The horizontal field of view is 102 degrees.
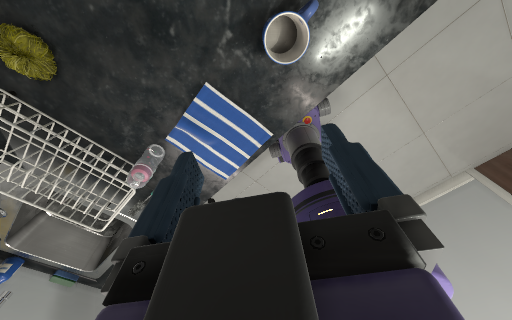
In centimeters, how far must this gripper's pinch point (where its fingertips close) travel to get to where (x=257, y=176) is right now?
161.7

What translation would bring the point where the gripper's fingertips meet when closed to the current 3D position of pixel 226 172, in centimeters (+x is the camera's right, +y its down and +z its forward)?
(-9.2, 4.3, 47.8)

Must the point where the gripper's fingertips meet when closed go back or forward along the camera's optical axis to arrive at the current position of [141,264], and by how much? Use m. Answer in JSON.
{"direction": "back", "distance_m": 0.087}

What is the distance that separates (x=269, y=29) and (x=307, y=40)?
4.20 inches

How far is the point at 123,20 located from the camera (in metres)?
0.413

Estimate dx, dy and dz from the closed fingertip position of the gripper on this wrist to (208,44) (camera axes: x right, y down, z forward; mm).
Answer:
(-103, -241, 282)

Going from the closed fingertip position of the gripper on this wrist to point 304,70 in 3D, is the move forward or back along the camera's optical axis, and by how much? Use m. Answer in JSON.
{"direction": "forward", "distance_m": 0.316}

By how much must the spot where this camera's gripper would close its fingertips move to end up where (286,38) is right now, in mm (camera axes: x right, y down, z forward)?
(62, -248, 273)

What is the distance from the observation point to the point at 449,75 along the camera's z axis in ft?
4.333

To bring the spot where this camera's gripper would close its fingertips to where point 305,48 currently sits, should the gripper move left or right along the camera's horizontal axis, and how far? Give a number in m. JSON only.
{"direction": "right", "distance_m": 0.085}

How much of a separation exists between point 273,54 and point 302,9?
0.090 metres

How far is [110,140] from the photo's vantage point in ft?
1.865

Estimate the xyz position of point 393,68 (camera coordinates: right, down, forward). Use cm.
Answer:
(85.6, -57.0, 128.9)

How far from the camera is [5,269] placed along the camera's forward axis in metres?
0.832

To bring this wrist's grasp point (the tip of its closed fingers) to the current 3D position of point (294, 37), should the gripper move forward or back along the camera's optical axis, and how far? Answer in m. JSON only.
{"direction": "forward", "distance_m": 0.272}

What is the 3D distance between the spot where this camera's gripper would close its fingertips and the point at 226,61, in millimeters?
377

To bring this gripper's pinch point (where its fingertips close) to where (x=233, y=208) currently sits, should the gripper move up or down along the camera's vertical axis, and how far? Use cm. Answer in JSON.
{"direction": "down", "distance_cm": 1.7}

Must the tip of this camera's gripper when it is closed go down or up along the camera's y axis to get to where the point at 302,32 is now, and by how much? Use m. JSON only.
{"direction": "up", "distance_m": 0.231}

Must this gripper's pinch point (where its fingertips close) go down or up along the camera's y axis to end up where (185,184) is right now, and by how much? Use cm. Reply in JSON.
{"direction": "down", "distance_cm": 2.0}
